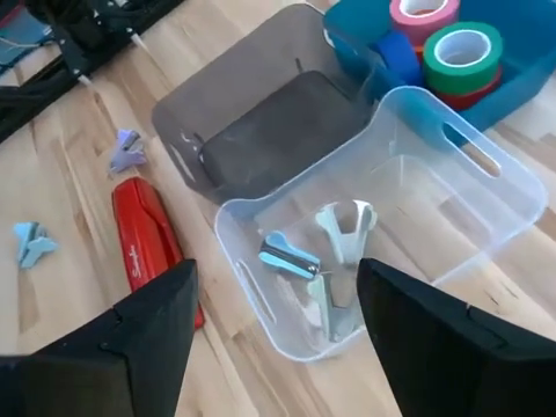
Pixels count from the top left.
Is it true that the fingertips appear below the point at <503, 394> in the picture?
no
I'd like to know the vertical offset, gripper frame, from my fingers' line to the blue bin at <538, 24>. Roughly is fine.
9cm up
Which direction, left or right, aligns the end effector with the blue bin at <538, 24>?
right
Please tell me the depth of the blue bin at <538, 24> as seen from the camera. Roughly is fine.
30cm
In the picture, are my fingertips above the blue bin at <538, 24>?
no
